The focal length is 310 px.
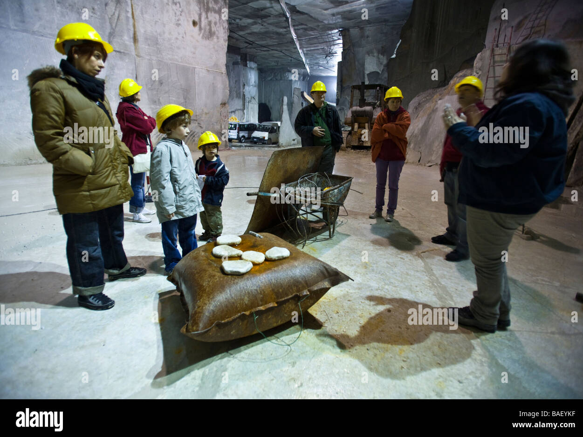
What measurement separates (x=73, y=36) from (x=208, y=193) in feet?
5.87

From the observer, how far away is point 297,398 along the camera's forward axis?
1643 mm

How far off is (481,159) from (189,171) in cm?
225

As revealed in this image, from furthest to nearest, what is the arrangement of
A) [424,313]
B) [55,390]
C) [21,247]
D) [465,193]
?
[21,247] > [424,313] > [465,193] > [55,390]

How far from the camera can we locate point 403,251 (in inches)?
140

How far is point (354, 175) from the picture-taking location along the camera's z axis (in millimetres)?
8196

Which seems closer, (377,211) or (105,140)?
(105,140)

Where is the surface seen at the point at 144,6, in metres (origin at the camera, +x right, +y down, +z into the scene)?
(-4.10, -5.91, 8.69)

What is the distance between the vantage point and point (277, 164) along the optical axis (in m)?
3.40

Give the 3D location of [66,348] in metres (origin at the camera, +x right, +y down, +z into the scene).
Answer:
(-1.40, 0.81, 1.95)

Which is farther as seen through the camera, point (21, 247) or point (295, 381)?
point (21, 247)

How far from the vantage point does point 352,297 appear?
2620 mm

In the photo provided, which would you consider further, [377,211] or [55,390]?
[377,211]

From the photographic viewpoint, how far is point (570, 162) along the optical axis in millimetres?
6183

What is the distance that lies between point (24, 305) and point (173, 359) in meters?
1.40

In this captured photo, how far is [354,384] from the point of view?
1.73m

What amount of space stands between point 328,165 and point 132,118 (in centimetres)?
280

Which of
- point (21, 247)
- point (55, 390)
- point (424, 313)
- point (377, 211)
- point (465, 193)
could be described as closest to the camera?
point (55, 390)

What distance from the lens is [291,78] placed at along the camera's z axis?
28.4m

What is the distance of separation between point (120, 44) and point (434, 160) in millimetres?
9683

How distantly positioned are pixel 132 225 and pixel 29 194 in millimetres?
2274

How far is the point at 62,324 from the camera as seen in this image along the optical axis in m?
2.17

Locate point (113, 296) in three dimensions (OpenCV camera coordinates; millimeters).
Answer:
(-1443, 633, 2540)
